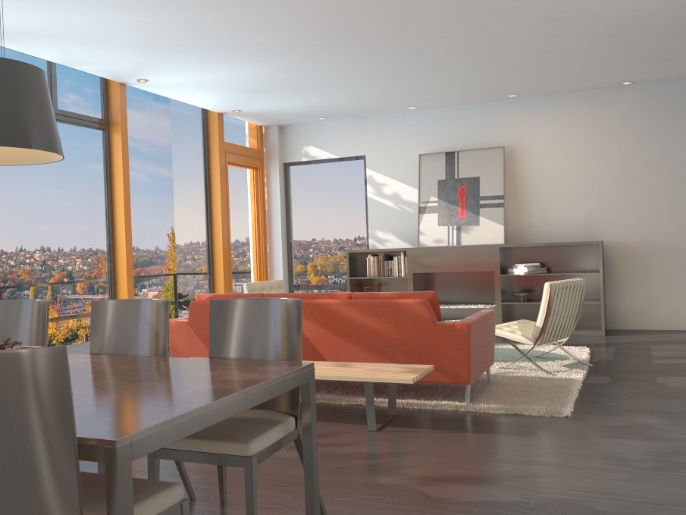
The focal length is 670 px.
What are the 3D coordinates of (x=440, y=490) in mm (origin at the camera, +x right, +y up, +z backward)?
(471, -1120, -3237)

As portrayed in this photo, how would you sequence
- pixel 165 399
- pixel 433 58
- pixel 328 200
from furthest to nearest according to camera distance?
pixel 328 200 → pixel 433 58 → pixel 165 399

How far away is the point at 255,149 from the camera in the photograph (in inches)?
407

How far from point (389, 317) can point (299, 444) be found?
6.78 ft

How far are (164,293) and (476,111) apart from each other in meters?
4.91

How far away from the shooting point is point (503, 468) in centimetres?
352

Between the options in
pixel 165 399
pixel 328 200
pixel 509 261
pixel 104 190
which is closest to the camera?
pixel 165 399

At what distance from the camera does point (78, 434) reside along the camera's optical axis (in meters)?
1.79

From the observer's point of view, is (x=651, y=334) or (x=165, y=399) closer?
(x=165, y=399)

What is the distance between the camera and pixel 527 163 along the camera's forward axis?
30.0 feet

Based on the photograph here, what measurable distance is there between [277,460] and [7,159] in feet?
6.89

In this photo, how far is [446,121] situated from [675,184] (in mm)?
3113

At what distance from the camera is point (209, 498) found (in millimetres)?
3249

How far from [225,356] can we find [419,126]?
23.7 feet

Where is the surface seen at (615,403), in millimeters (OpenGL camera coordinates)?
(1951, -1046, -4795)

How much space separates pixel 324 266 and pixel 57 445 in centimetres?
882

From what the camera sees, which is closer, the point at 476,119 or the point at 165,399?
the point at 165,399

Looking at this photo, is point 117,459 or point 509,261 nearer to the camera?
point 117,459

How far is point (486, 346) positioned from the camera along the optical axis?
522 cm

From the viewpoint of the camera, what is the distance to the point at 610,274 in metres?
8.76

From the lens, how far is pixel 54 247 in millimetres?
6913

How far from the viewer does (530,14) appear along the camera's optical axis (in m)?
5.80

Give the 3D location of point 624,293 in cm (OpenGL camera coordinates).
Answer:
(365, -47, -871)
